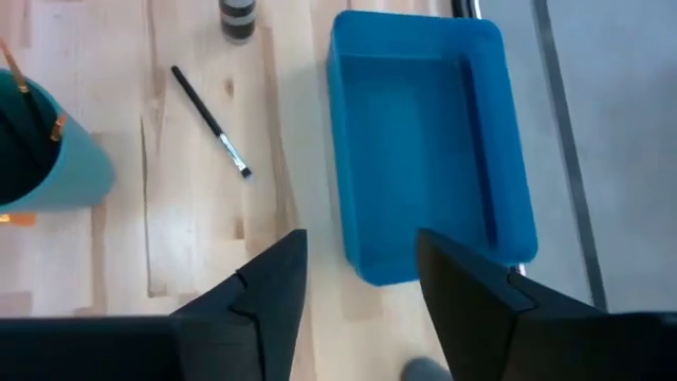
To face the thin black paintbrush at pixel (182, 79) head-on, the arm should shift in its camera frame up.
Moving straight along its axis, the tool tip reaches the level of the thin black paintbrush at pixel (182, 79) after 25.6 centimetres.
With respect to the fingers, the thin black paintbrush at pixel (182, 79) is located on the left.
